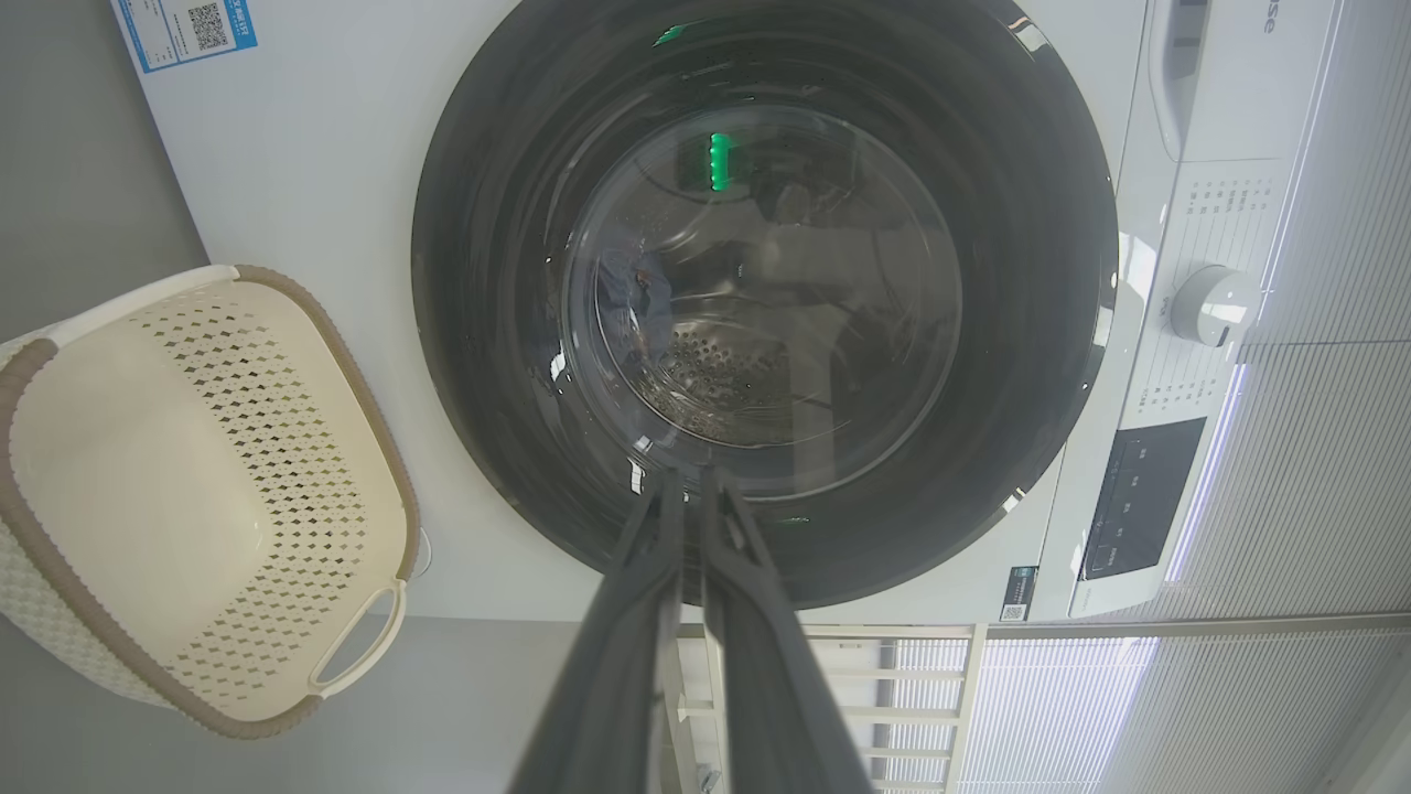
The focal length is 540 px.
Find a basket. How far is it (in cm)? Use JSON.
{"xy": [207, 505], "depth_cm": 42.3}
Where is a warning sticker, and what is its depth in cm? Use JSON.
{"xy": [183, 31], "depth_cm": 35.0}
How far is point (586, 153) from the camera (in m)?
0.350
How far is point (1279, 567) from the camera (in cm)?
62.0
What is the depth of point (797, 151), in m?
0.357
